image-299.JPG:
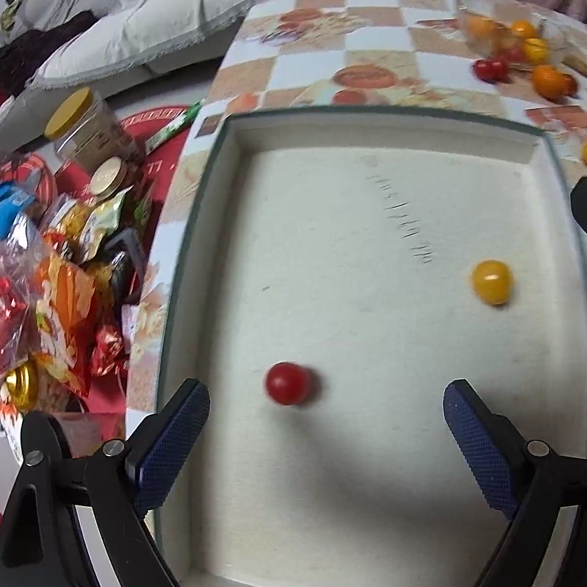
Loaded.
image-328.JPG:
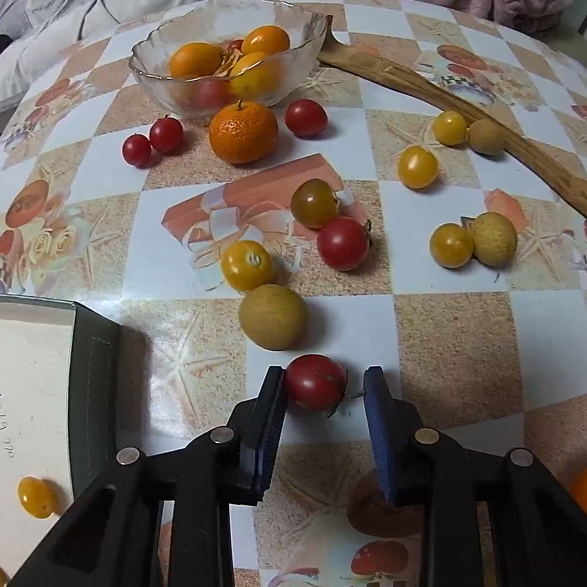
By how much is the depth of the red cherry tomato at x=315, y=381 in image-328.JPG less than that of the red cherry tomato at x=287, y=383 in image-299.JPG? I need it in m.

0.024 m.

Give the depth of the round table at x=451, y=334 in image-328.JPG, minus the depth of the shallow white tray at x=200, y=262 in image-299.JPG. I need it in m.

-0.025 m.

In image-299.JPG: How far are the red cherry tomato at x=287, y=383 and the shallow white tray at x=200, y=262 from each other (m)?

0.082 m.

